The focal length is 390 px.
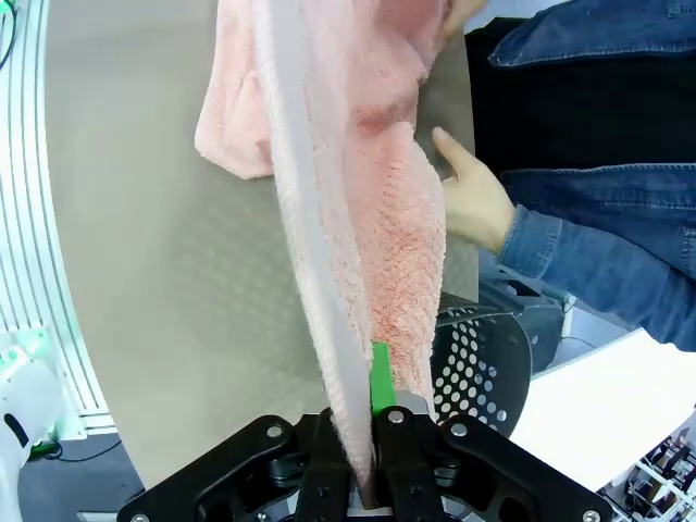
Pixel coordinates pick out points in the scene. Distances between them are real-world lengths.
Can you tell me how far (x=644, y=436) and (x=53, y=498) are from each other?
277.7 cm

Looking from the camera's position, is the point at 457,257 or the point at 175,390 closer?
the point at 175,390

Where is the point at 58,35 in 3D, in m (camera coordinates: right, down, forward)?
(-0.387, -0.310, 0.349)

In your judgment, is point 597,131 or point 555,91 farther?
point 555,91

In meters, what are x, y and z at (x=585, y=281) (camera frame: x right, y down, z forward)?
(0.244, 0.013, 0.356)

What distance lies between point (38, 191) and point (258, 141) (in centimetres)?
43.4

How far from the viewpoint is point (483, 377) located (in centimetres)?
50.0

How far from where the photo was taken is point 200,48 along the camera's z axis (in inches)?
16.32

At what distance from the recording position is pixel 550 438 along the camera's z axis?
778mm

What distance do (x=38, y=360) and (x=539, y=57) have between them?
90.3 centimetres

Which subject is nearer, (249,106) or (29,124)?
(249,106)

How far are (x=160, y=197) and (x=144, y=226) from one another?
4.3 cm

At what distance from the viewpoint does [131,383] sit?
48.4cm

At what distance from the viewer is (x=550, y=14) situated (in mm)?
349

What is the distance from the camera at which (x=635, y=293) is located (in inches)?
13.19

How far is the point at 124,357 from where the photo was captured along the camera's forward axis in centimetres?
47.3

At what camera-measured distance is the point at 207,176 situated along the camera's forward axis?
45.6 cm

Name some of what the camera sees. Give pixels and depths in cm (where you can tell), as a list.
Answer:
- basket [484,348]: 49.5 cm
- towel [348,240]
